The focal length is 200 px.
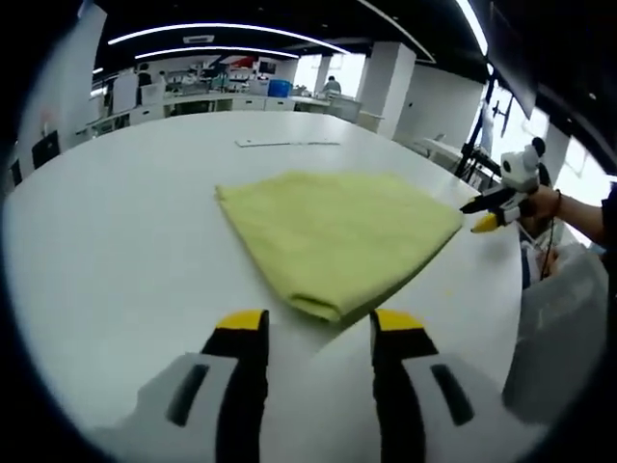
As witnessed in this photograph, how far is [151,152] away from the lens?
12.65 inches

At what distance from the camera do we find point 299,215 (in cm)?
23.0

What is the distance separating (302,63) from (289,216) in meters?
7.705

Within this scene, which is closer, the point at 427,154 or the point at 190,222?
the point at 190,222

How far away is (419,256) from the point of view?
21.6cm

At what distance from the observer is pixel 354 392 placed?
3.77 inches

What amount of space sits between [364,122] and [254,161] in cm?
351.3

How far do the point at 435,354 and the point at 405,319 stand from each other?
33 mm

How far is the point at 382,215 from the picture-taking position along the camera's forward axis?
270 millimetres

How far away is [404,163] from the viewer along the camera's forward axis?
1.826ft

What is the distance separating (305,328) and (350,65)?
6.257 metres

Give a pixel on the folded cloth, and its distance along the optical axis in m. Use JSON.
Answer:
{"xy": [337, 236], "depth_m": 0.215}

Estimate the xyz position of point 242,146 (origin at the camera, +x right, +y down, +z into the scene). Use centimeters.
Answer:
(-16.3, -17.7, 39.8)

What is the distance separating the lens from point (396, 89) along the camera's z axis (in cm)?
331.9

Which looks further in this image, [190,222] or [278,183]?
[278,183]

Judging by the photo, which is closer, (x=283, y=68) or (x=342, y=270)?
(x=342, y=270)

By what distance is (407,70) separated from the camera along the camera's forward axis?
3114 millimetres

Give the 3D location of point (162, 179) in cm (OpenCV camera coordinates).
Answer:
(-24.1, -7.4, 24.3)
